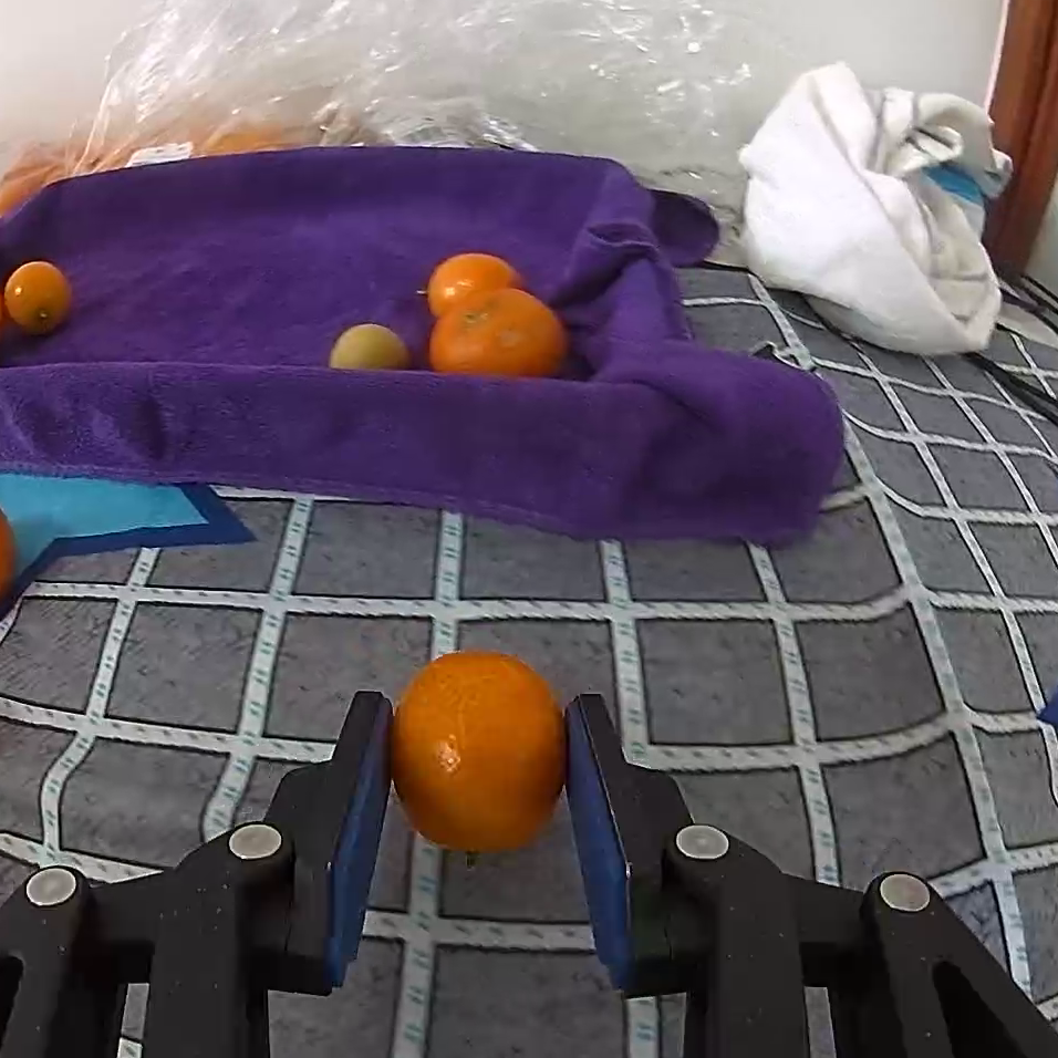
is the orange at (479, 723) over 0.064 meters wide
no

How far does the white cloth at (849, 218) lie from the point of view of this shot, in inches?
Somewhere near 9.0 inches.

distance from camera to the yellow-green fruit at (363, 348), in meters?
It's roughly 0.204 meters from the lens.

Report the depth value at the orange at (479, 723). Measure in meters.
Its depth is about 0.103 meters.

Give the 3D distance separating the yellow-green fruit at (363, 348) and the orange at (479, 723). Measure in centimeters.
Approximately 13.8 centimeters.

